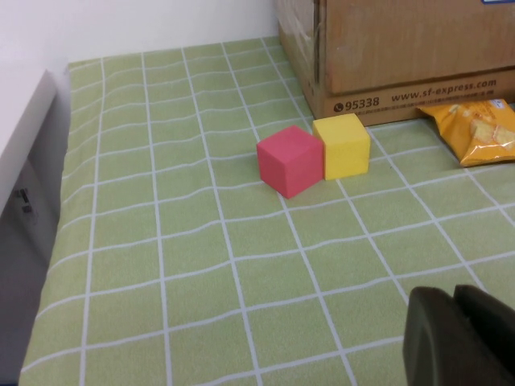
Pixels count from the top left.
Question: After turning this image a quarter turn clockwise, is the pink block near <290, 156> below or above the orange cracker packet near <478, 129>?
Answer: above

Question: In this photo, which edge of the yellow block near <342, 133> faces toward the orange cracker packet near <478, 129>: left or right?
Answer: right

